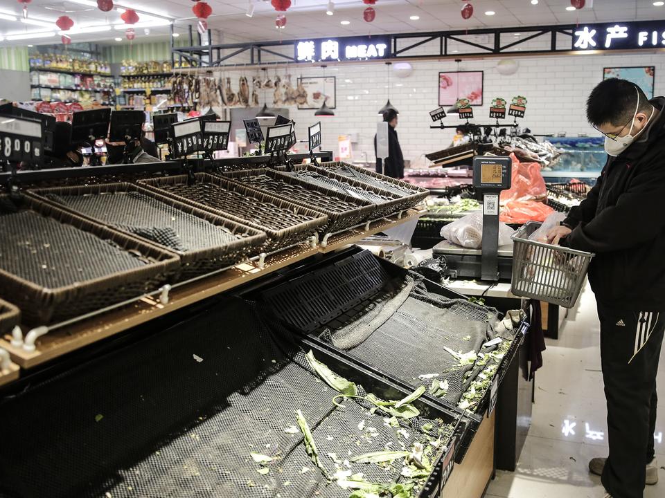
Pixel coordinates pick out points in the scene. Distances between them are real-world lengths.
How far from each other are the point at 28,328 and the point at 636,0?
987 cm

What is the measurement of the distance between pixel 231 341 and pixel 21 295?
0.93m

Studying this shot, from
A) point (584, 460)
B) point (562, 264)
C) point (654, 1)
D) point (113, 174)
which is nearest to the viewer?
point (113, 174)

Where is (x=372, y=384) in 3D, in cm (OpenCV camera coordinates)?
(14, 47, 216)

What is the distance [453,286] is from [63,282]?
8.49 ft

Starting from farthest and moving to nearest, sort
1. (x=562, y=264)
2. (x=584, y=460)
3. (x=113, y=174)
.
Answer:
1. (x=584, y=460)
2. (x=562, y=264)
3. (x=113, y=174)

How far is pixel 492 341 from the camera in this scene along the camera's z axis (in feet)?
9.46

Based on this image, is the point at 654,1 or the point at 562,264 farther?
the point at 654,1

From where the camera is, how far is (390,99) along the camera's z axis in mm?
12756

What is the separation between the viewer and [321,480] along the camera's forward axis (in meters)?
1.67

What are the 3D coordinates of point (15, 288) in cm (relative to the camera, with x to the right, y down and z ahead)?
(-60, 8, 120)

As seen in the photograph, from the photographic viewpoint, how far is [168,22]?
11.4 m

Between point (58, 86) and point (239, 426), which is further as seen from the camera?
point (58, 86)

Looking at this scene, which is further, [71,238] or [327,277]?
[327,277]

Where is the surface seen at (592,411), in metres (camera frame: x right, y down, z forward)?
(1.75, 1.09, 4.09)

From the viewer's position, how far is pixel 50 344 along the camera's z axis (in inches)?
49.2

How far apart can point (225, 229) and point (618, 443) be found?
7.06 ft

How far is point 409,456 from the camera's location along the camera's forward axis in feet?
6.05

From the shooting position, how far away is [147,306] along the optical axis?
1522 millimetres

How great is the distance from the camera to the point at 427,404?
6.92 feet

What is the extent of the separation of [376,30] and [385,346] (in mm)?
10449

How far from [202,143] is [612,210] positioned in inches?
67.2

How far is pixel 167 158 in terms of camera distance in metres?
2.65
